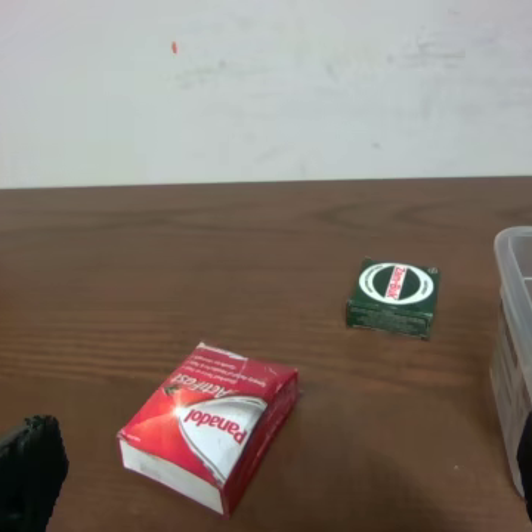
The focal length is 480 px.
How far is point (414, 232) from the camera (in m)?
0.488
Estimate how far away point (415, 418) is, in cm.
29.5
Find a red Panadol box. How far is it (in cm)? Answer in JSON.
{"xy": [198, 433], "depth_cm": 25.4}
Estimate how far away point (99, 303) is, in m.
0.426
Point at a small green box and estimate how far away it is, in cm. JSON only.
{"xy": [392, 302], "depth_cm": 35.1}
